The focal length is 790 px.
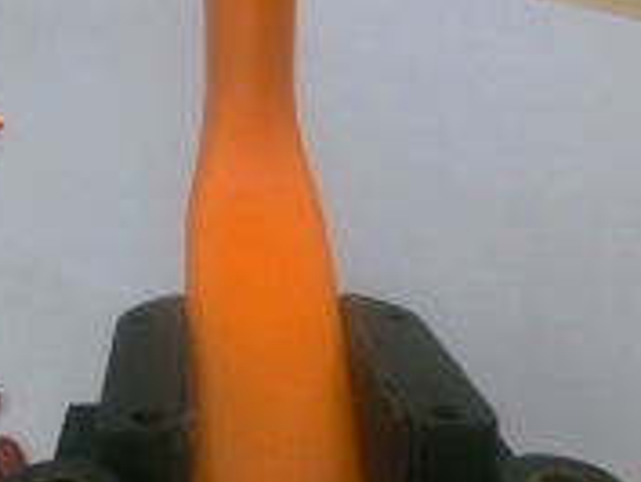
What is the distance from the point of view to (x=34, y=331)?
22.2 centimetres

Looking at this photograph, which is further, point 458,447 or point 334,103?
point 334,103

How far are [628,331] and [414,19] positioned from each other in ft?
0.590

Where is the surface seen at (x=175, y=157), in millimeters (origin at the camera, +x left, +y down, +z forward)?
(53, -30, 284)

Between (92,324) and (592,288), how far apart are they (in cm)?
14.3

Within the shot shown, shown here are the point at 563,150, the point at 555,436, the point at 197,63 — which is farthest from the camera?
the point at 197,63

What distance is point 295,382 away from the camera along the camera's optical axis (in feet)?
0.297

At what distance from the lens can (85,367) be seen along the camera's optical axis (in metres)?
0.212

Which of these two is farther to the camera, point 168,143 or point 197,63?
point 197,63

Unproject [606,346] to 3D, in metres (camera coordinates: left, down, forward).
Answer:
(-0.074, 0.028, 0.221)

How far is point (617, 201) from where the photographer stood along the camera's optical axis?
0.866 feet

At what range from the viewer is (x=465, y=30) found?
13.59 inches

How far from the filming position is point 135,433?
2.89 inches

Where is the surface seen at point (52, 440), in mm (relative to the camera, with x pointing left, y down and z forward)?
(70, 52, 194)

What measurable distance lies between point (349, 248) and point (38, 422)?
0.108 meters

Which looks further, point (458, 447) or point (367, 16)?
point (367, 16)

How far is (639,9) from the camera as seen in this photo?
0.397 metres

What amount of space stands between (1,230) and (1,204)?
0.046 feet

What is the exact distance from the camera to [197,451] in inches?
3.39

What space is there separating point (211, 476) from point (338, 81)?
0.251 m

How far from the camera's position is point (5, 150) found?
0.949 feet

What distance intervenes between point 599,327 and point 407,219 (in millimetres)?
65

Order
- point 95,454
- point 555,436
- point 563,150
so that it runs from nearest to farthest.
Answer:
point 95,454
point 555,436
point 563,150
